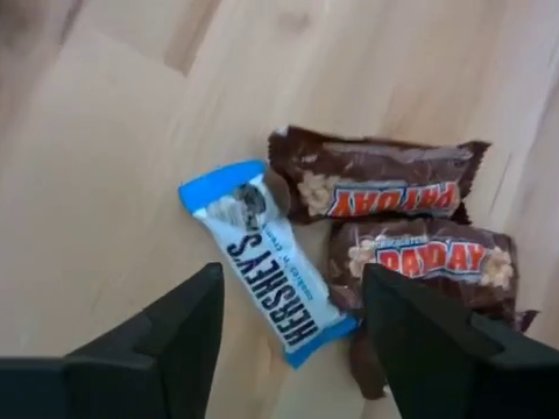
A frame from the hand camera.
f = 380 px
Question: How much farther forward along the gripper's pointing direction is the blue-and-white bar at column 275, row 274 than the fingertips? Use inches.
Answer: Looks like 1.2in.

